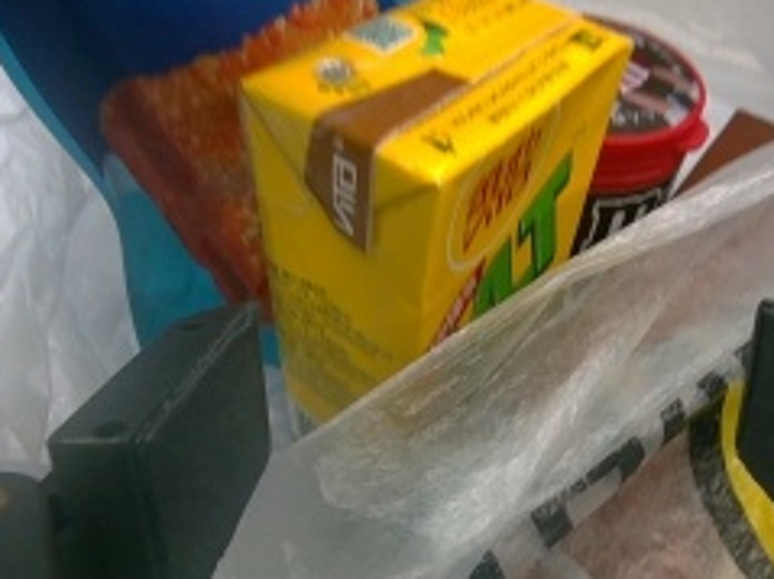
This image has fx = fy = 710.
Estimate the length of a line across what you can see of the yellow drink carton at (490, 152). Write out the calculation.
True span ≈ 7.9 cm
Edge pixels: (266, 259), (617, 93)
Apparent span = sqrt((617 - 266)^2 + (259 - 93)^2) = 388 px
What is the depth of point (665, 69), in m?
0.189
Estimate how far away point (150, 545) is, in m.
0.074
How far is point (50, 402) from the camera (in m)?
0.200
